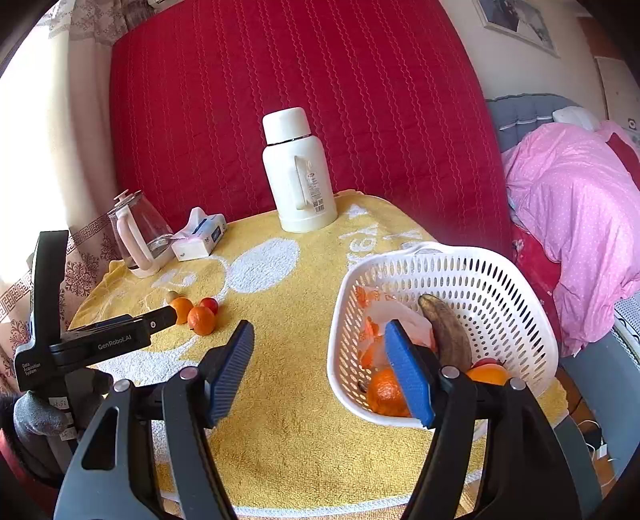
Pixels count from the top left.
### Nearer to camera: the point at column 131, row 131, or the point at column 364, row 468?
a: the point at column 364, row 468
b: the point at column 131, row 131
a

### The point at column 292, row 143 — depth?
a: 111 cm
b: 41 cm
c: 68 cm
b

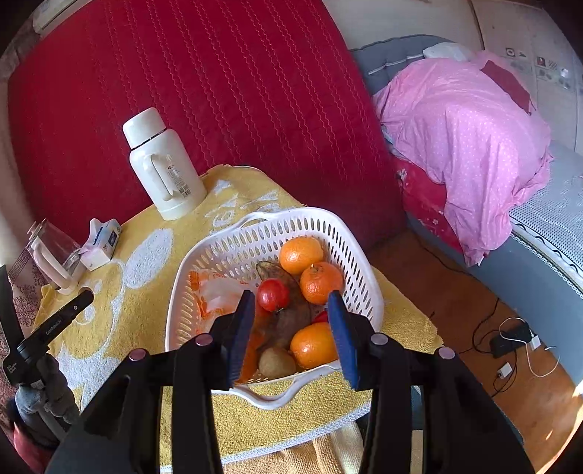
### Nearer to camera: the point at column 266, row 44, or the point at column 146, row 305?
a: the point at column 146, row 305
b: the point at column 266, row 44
a

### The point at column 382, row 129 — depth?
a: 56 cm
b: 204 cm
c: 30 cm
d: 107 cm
d

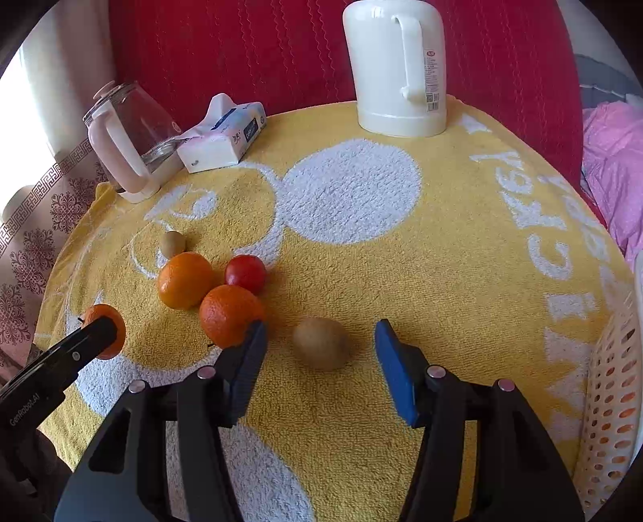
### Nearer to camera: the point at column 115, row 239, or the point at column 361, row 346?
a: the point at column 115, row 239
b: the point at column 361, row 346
b

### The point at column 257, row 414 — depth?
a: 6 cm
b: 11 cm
b

